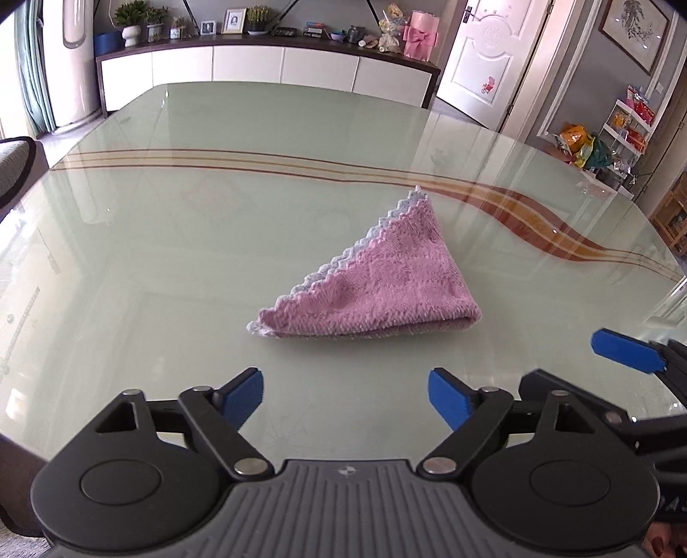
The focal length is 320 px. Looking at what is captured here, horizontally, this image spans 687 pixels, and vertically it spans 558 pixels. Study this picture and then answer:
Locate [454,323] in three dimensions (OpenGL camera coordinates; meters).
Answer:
(0.078, -0.015, -0.223)

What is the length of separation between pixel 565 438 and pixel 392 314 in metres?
0.147

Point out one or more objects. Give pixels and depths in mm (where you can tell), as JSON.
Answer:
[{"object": "glass table", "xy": [214, 241]}, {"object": "white sideboard", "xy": [265, 65], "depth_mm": 1303}, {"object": "pink towel", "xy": [378, 283], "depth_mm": 226}]

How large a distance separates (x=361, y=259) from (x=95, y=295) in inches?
8.11

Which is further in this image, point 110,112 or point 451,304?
point 110,112

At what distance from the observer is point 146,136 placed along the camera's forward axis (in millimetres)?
336

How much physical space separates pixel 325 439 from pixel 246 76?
5.923ft

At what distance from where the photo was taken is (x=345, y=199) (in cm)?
30.8

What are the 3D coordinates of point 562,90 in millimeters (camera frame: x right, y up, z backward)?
(1536, 1503, -1523)

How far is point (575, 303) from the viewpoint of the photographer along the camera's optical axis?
0.291 m

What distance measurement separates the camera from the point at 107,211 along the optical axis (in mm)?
240

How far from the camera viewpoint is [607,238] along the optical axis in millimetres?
436

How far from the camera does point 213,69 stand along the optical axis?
128.4cm

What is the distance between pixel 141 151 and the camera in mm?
311

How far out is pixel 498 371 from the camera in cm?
21.8

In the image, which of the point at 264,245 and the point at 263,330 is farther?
the point at 264,245

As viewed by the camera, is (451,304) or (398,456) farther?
(451,304)

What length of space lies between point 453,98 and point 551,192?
2.629m
